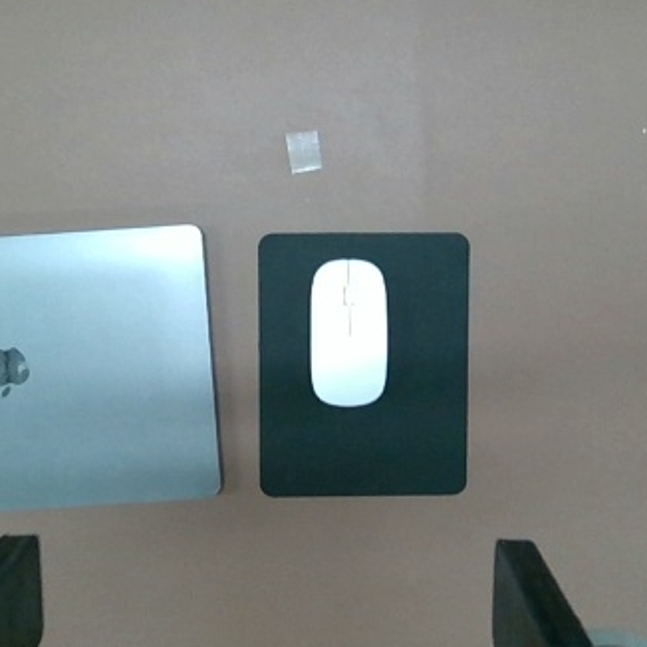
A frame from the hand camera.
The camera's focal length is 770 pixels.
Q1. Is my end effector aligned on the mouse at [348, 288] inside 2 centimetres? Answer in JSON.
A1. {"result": false}

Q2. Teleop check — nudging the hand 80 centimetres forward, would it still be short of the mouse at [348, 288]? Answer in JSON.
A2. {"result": false}

